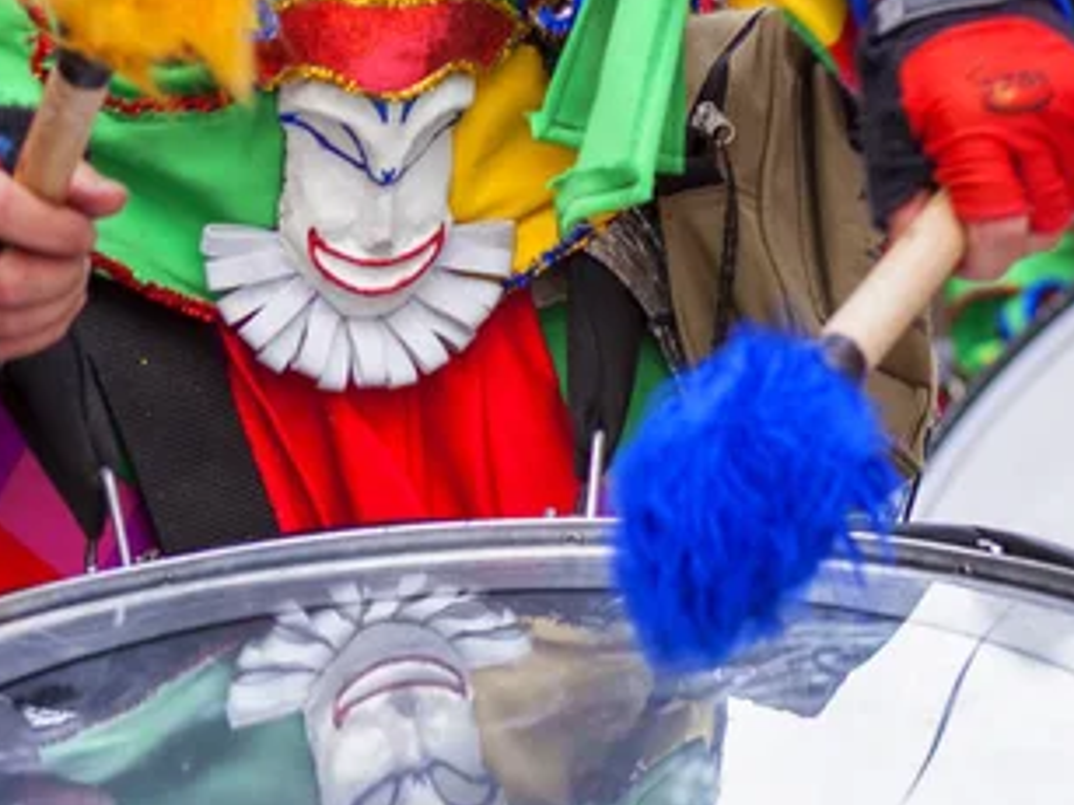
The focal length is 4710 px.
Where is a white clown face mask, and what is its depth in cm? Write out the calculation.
Location: (362, 243)
Opposite edges: (323, 386), (404, 103)
Size in the image = sqrt((404 - 323)^2 + (386 - 103)^2) = 294 px
Actual size ≈ 13.2 cm
Depth = focal length * actual size / size in the image = 4710 * 13.2 / 294 = 211.5 cm
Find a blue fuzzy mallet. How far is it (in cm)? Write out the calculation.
Location: (767, 463)
Opposite edges: (641, 642), (949, 204)
Size in the image = sqrt((949 - 641)^2 + (642 - 204)^2) = 535 px
Actual size ≈ 19.1 cm
Depth = focal length * actual size / size in the image = 4710 * 19.1 / 535 = 168.2 cm
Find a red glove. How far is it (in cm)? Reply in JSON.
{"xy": [988, 124], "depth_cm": 178.7}
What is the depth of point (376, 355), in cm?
211.0
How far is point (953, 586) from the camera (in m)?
1.932
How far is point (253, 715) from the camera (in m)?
1.888
